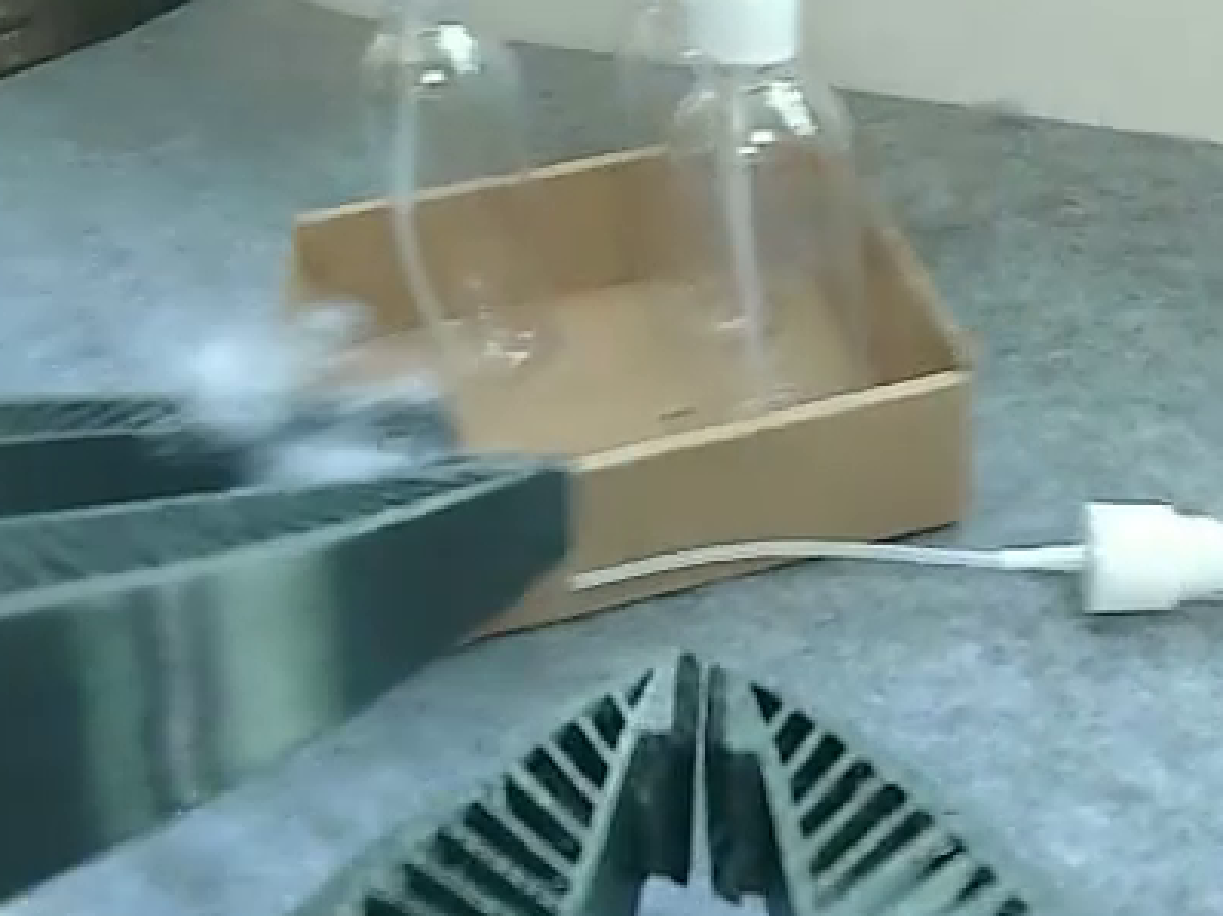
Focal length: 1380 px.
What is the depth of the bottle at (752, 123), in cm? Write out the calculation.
True size ≈ 3.7 cm
Opposite edges: (673, 132), (841, 113)
Apparent size = √((841 − 673)² + (132 − 113)²) = 169 px
Distance = focal length × true size / apparent size = 1380 × 3.7 / 169 = 30.2 cm
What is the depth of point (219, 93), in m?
0.603
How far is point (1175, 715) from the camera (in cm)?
26.6
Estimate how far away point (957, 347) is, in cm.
30.1
